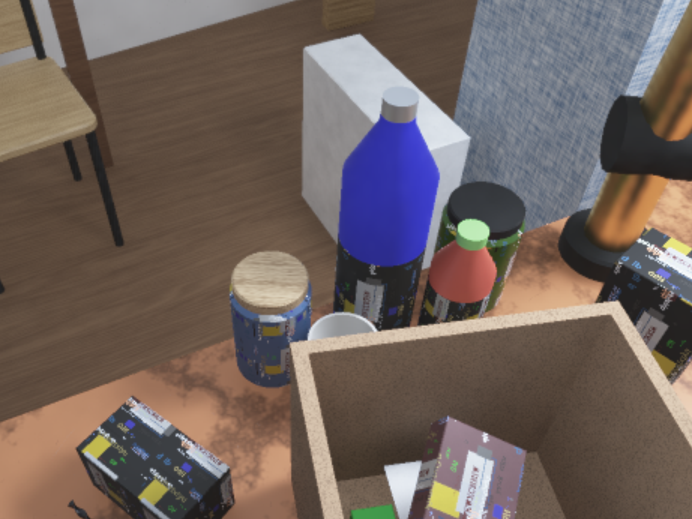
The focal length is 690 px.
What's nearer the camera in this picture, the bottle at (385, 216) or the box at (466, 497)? box
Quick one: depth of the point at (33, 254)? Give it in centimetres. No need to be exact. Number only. 208
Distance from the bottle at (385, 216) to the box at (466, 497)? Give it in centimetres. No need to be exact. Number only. 25
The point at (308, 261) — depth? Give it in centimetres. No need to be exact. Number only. 212
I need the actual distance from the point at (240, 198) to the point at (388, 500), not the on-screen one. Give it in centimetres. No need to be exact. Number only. 176
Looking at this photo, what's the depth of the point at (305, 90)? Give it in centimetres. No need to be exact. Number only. 203
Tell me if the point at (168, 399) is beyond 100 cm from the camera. No.
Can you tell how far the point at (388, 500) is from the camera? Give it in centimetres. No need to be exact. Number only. 65
